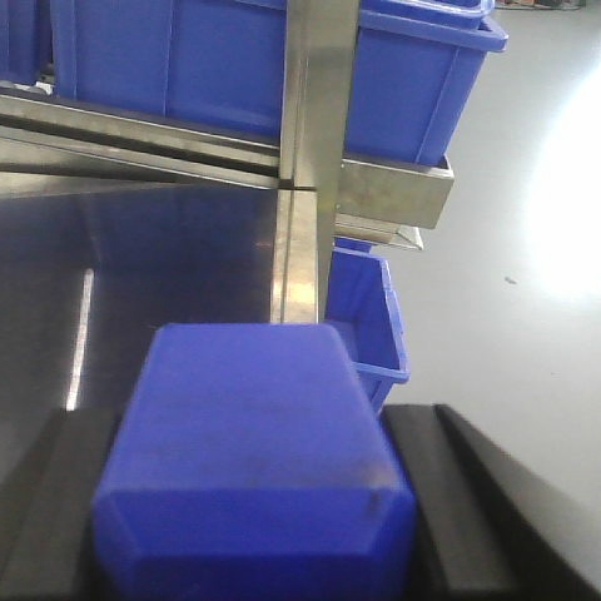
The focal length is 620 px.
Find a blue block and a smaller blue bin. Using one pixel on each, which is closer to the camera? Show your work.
Blue block: pixel (254, 485), depth ≈ 7.4 cm
Smaller blue bin: pixel (363, 309), depth ≈ 118.2 cm
Comparison: 7.4 < 118.2
Answer: blue block
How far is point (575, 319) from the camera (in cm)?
165.9
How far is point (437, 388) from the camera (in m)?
1.473
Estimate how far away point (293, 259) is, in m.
0.555
